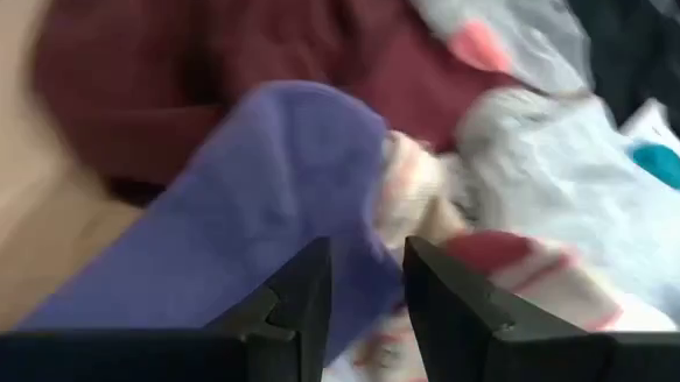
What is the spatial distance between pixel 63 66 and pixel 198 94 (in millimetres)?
41

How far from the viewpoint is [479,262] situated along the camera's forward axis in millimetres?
109

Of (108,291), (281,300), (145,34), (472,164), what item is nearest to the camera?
(281,300)

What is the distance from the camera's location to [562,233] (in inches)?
6.10

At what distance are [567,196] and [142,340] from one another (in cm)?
16.2

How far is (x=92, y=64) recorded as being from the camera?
0.12 metres

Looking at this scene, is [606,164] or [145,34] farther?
[606,164]

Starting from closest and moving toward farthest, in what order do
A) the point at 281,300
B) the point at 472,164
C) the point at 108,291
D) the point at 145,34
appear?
the point at 281,300 < the point at 108,291 < the point at 145,34 < the point at 472,164

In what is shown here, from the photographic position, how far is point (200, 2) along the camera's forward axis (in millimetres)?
133

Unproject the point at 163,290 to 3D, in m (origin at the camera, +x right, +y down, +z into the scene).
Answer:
(-0.049, 0.028, 0.104)

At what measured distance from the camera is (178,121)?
12.0cm

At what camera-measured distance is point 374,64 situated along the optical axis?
6.23 inches

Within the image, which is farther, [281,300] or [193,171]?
[193,171]

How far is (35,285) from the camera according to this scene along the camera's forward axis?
0.11 metres

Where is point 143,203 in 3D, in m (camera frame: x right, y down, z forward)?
(-0.065, 0.004, 0.124)

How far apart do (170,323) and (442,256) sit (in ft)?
0.25

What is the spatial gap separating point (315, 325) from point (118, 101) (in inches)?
3.86

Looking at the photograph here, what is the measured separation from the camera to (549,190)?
151 mm

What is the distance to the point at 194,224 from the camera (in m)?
0.11

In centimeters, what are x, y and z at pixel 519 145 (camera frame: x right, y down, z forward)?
(7.3, -1.8, 15.3)

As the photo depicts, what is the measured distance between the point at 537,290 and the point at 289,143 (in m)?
0.08

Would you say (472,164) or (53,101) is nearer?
(53,101)

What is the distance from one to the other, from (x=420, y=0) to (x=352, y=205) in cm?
10.5
